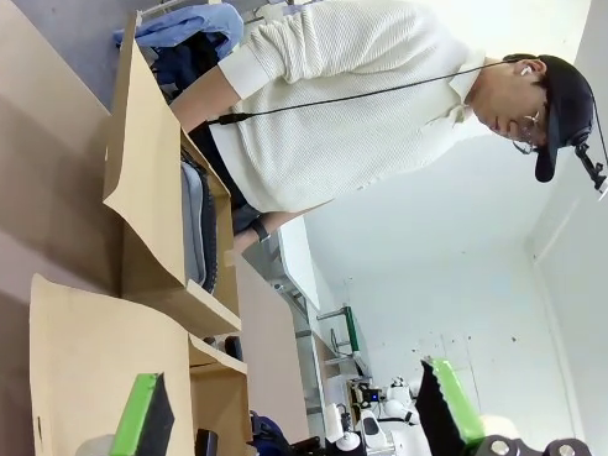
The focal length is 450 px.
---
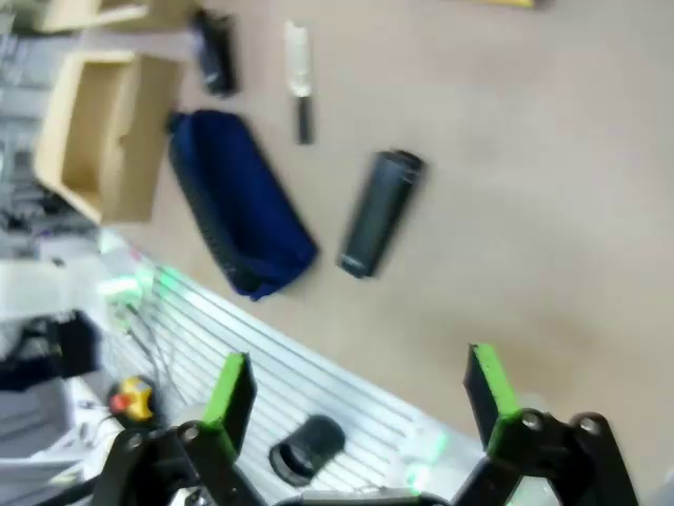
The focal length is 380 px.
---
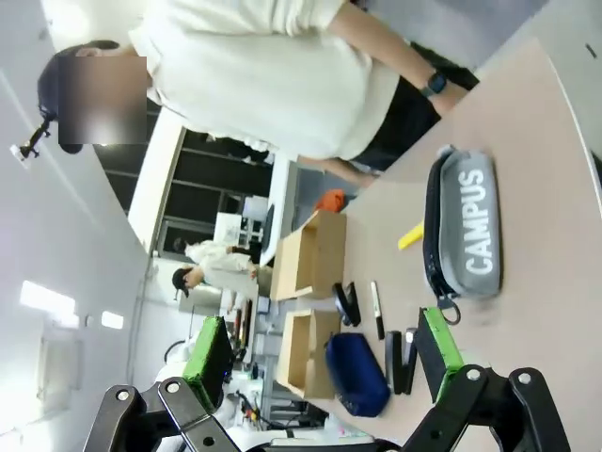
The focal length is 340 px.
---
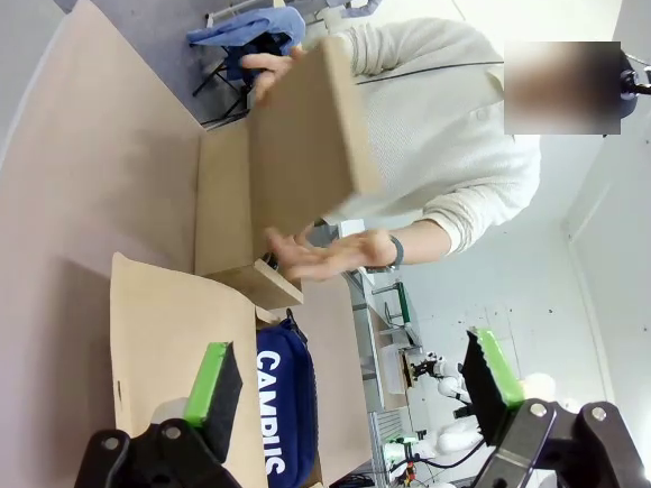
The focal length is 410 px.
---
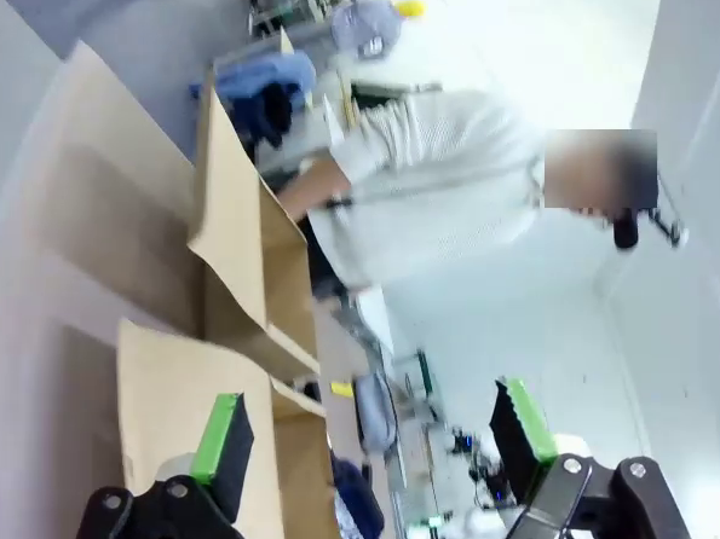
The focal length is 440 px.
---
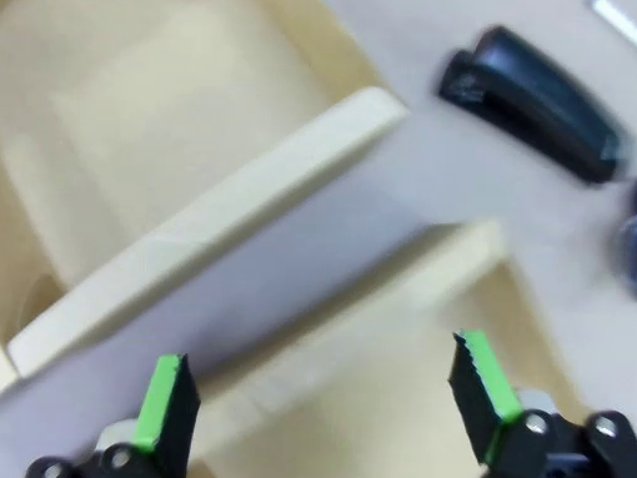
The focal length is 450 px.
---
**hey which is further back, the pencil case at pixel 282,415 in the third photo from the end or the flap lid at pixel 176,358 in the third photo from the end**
the pencil case

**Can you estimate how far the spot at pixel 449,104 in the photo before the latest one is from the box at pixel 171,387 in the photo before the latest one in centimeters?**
about 79.3 centimetres

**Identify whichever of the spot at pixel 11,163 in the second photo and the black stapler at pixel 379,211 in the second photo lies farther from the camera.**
the spot at pixel 11,163 in the second photo

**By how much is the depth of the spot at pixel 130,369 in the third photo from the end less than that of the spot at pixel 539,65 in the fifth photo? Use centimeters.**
251.0 centimetres

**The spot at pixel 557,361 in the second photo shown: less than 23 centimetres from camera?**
no

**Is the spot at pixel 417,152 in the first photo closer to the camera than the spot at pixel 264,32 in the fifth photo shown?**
yes

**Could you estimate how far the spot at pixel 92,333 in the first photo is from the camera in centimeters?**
about 31.1 centimetres

